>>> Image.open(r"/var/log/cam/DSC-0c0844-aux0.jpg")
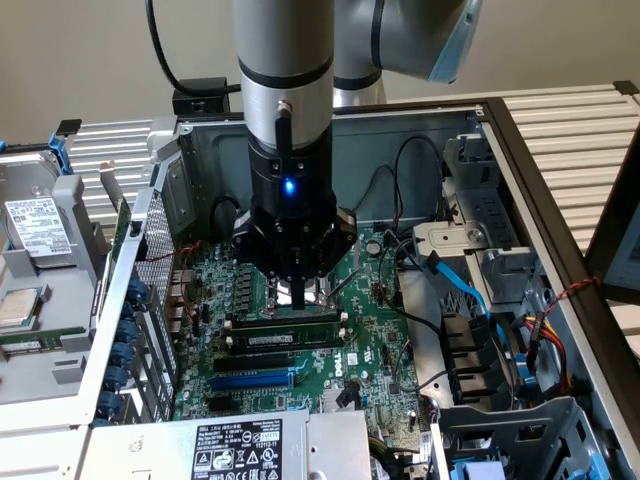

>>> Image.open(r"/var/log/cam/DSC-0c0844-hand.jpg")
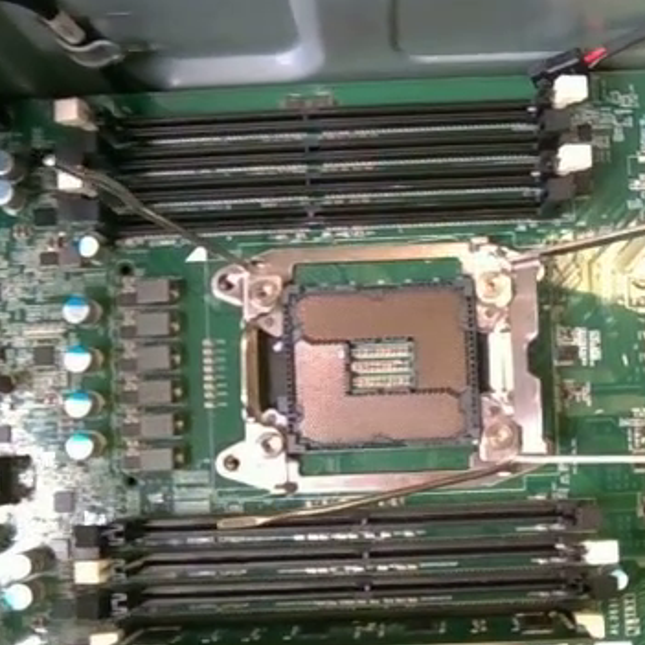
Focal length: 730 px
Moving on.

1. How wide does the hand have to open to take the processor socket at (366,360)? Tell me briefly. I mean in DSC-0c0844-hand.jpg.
Probably around 0.057 m.
